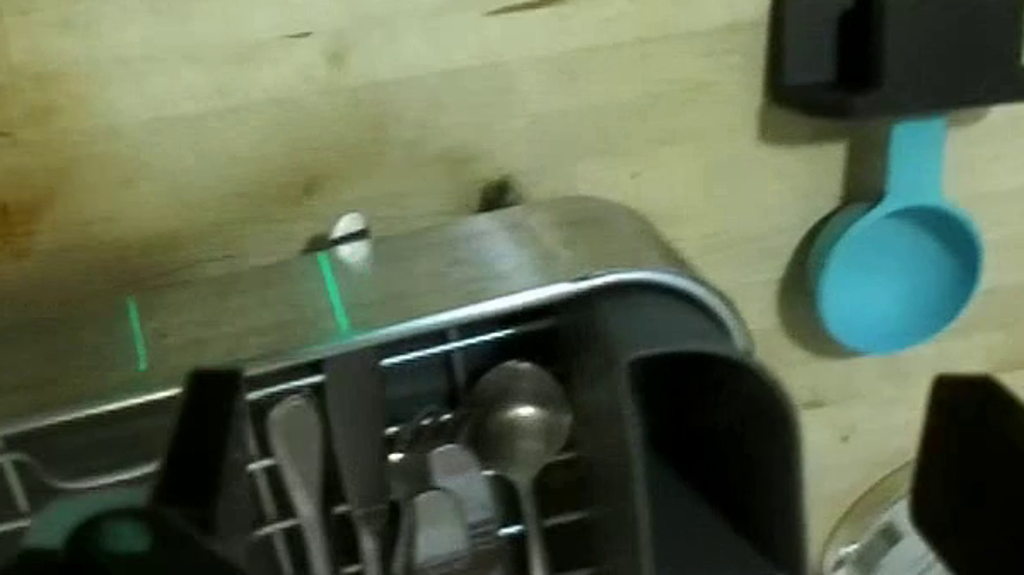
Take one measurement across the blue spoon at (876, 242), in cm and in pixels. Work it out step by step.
Real span: about 6.4 cm
Edge pixels: (810, 262), (967, 215)
Span in pixels = sqrt((967 - 810)^2 + (262 - 215)^2) = 164 px
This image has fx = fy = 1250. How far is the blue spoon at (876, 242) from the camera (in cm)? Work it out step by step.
Distance = focal length * real span / span in pixels = 1250 * 6.4 / 164 = 48.8 cm
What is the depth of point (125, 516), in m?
0.12
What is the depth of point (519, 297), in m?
0.39
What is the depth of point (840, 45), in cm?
48.8
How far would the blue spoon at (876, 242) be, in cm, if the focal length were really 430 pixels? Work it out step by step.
Distance = focal length * real span / span in pixels = 430 * 6.4 / 164 = 16.8 cm
